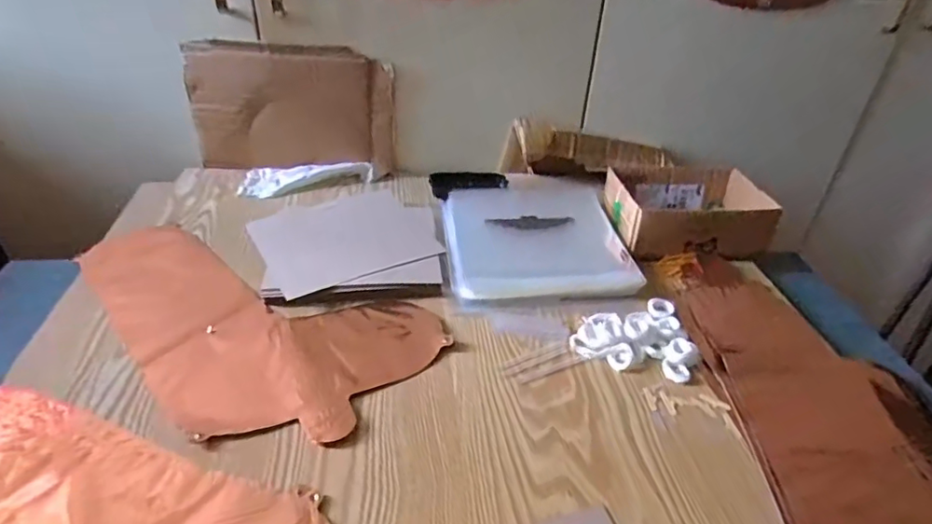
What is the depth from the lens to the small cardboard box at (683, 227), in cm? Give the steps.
Opposite edges: (606, 211), (782, 211)
Physical span parallel to the image plane ≈ 23.5 cm
Span in pixels = 782 - 606 = 176 px
Focal length ≈ 560 px
Depth = focal length * physical span / span in pixels = 560 * 23.5 / 176 = 74.8 cm
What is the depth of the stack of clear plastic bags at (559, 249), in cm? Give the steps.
Opposite edges: (449, 277), (641, 271)
Physical span parallel to the image plane ≈ 24.5 cm
Span in pixels = sqrt((641 - 449)^2 + (277 - 271)^2) = 192 px
Depth = focal length * physical span / span in pixels = 560 * 24.5 / 192 = 71.5 cm
